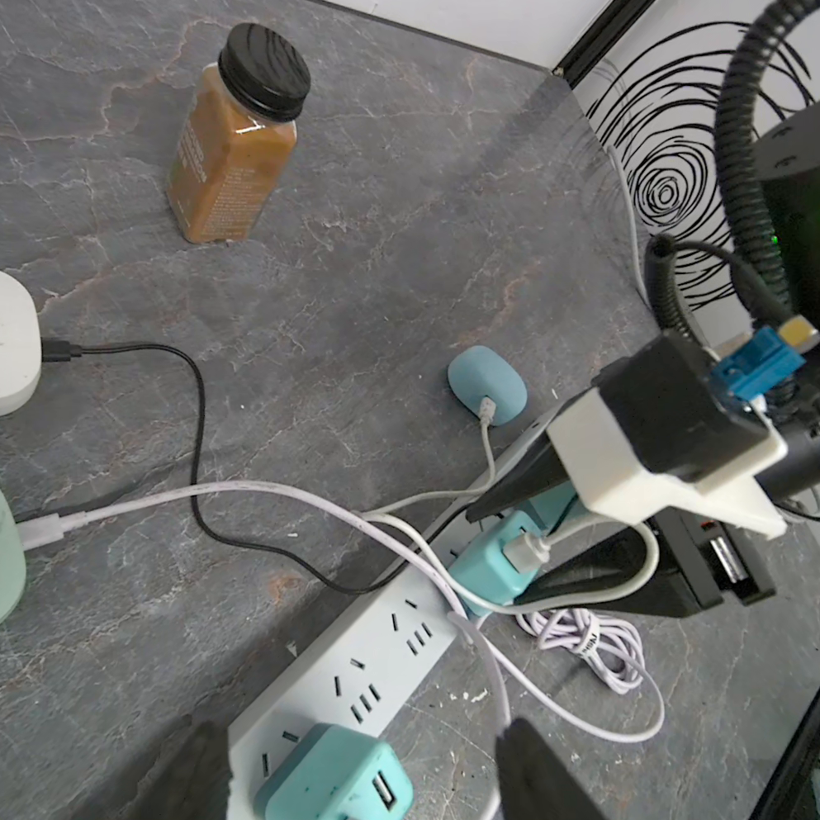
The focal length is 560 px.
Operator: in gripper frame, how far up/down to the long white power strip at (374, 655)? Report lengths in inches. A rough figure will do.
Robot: down by 5
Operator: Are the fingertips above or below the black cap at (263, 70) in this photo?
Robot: below
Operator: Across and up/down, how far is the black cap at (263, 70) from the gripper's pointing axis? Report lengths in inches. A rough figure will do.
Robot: left by 2; up by 4
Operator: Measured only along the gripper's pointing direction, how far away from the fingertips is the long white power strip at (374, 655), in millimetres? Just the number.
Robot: 125
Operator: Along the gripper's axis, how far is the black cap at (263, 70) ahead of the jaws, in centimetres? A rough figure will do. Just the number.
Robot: 24
